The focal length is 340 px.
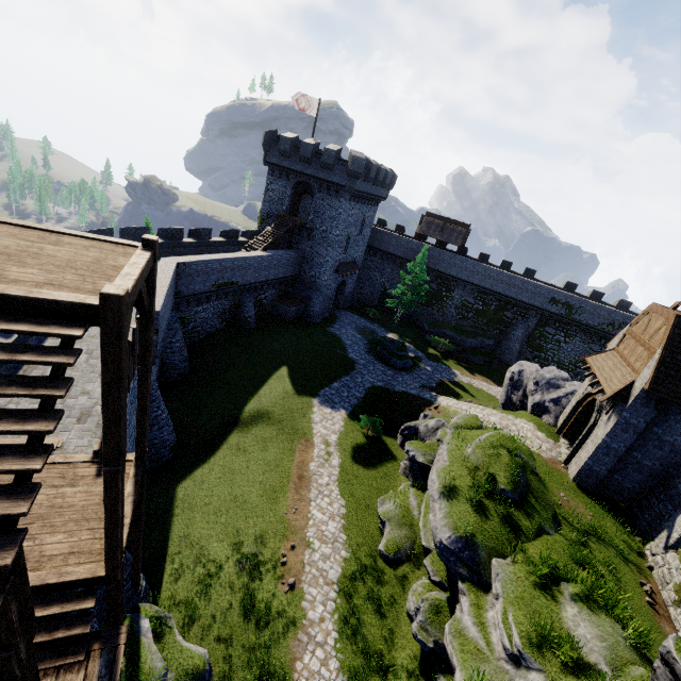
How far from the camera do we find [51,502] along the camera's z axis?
7672 mm

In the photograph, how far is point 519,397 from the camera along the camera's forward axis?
83.5 ft

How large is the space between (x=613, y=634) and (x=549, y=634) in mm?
1760

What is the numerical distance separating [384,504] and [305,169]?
31.1 meters

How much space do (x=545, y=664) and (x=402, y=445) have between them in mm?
13277

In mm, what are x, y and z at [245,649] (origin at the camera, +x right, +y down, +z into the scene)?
(-3308, 10738, 11828)

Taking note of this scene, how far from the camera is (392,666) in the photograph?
38.6 ft

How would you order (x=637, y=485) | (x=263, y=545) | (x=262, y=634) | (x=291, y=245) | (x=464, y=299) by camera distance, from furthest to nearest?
(x=464, y=299) → (x=291, y=245) → (x=637, y=485) → (x=263, y=545) → (x=262, y=634)

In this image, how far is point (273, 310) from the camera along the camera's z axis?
3659cm

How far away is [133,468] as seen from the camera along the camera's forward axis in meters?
8.90

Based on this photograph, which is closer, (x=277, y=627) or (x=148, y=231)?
(x=277, y=627)

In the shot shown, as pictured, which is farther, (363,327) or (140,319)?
(363,327)

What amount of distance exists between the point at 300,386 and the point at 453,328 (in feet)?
77.9

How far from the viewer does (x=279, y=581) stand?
13.7 meters

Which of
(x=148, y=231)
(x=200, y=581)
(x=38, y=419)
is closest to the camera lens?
(x=38, y=419)

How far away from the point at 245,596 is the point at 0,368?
38.8 feet

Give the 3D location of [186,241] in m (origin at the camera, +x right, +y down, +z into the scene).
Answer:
(-12.63, -8.17, 27.97)

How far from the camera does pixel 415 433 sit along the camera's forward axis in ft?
71.1

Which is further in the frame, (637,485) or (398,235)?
(398,235)

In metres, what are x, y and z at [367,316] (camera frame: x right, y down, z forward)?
(3.52, -3.10, 44.12)

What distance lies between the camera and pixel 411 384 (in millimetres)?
28922

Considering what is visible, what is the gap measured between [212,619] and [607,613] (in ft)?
42.4

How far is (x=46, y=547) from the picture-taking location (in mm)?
6887
